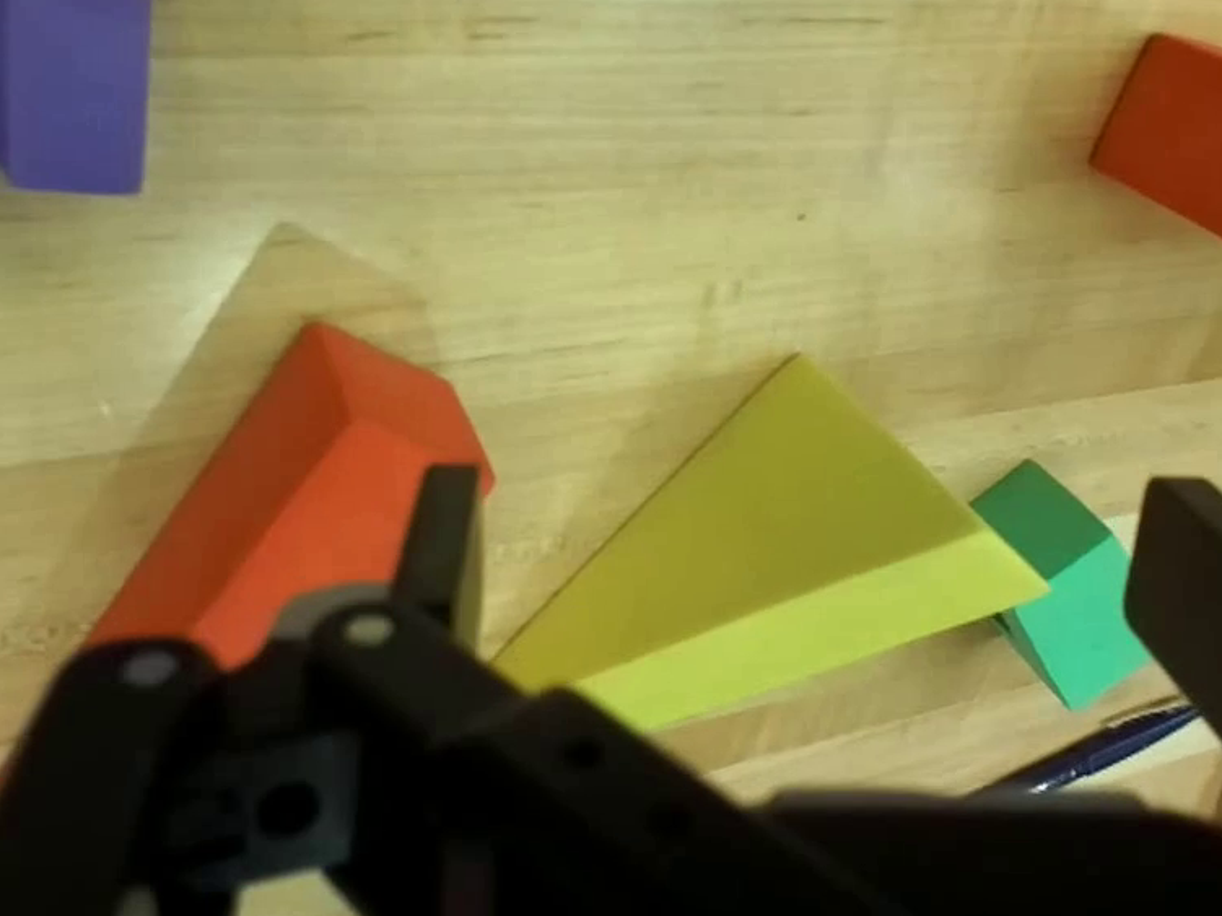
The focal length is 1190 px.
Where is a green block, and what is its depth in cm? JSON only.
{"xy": [1066, 630], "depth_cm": 35.0}
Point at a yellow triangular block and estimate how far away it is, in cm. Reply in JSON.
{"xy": [798, 557], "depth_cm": 27.2}
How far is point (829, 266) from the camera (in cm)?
29.0
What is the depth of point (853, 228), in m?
0.286
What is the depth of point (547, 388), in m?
0.277
